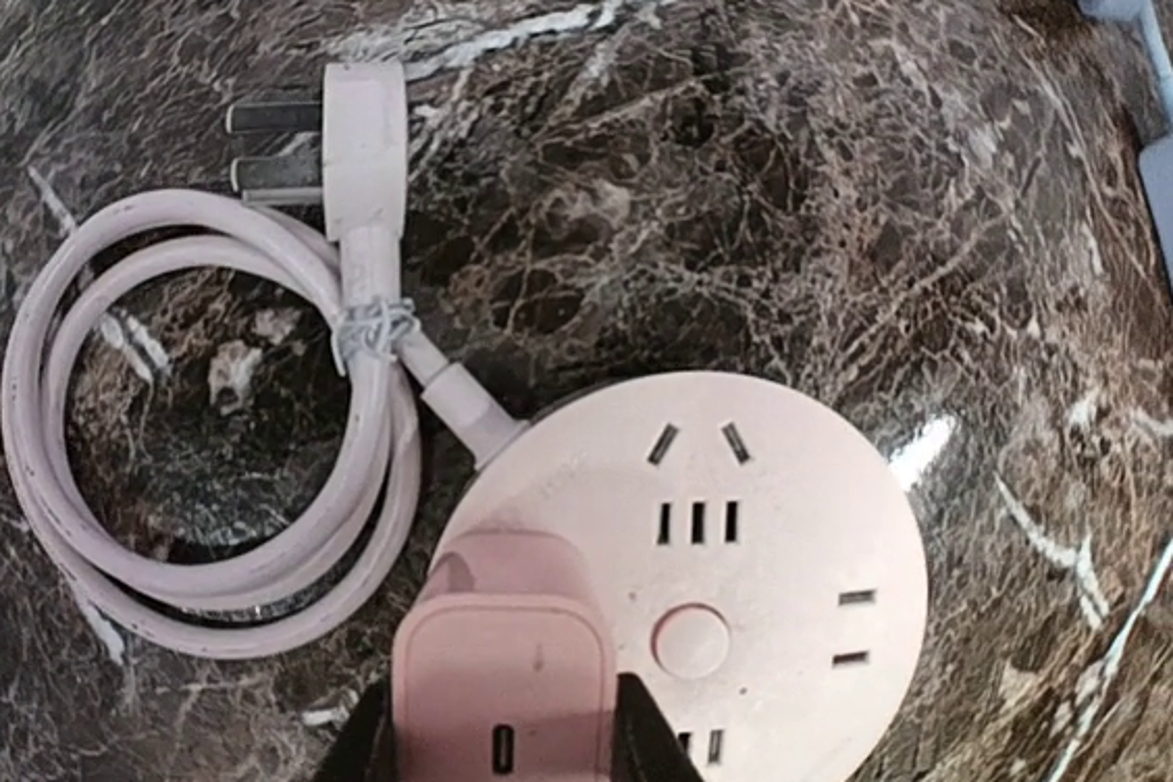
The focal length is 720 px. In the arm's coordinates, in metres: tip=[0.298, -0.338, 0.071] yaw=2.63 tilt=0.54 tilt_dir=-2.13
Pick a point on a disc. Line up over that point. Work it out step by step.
Disc: pixel (745, 529)
Where the gripper would land: (511, 711)
Error right in the image ≈ 0.043 m
Error up in the image ≈ 0.021 m
Image right, in the arm's axes = (cos(yaw), sin(yaw)) = (cos(2.63), sin(2.63)) = (-0.872, 0.490)
Image up, in the arm's axes = (-sin(yaw), cos(yaw)) = (-0.490, -0.872)
Move = error right * image right + error up * image up = 0.043 * (-0.872, 0.490) + 0.021 * (-0.490, -0.872) = (-0.048, 0.003) m
Target = tip + move = (0.298, -0.338) + (-0.048, 0.003) = (0.250, -0.335) m
Length of the move = sqrt((-0.048)^2 + 0.003^2) = 0.048 m
Already lined up (within 0.02 m)? 0.048 >= 0.02, so no
